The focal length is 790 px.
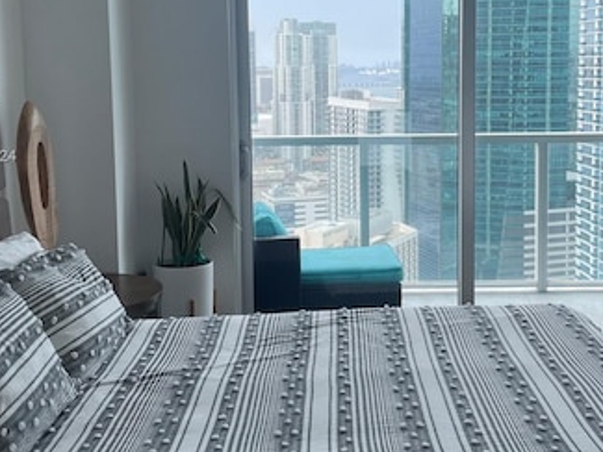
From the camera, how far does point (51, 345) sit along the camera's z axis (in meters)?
2.06

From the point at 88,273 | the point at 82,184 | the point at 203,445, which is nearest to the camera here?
the point at 203,445

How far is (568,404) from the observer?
6.38 ft

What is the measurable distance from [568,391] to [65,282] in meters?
1.40

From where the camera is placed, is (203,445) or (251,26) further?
(251,26)

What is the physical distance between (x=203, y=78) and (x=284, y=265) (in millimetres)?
965

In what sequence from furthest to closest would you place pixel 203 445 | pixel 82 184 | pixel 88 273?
pixel 82 184, pixel 88 273, pixel 203 445

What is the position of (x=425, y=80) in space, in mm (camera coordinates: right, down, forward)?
(605, -709, 3789)

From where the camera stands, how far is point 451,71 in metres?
3.77

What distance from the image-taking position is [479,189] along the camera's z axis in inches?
154

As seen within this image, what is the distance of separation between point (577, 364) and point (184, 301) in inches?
71.7

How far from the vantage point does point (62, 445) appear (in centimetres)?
187

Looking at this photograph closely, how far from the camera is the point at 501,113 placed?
12.5ft

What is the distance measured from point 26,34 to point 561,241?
8.79 ft

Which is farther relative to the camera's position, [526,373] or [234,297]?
[234,297]

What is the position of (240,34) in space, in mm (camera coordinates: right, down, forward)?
(-288, -910, 3736)

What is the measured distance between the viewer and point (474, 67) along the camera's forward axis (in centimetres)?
373

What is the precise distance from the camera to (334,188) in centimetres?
396

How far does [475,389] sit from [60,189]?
1.99 m

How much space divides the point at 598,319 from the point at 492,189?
2.93 ft

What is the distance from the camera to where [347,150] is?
12.8 ft

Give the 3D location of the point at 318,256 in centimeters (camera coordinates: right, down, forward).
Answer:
(9, 15, 395)

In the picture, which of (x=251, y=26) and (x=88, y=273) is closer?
(x=88, y=273)
